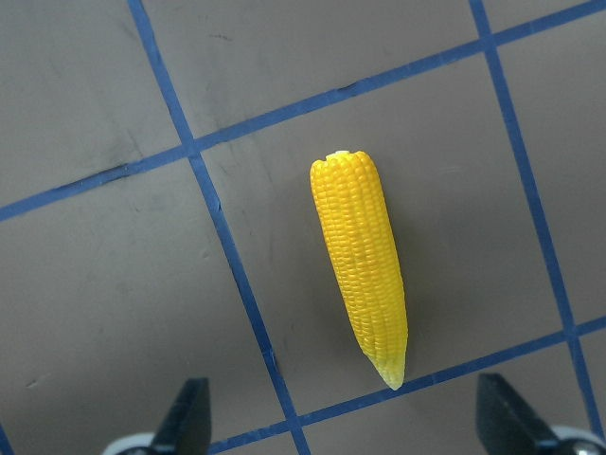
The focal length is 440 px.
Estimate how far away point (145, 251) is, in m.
0.347
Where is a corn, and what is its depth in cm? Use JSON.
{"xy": [346, 184], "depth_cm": 29.1}
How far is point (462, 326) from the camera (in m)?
0.354
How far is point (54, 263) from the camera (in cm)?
34.8
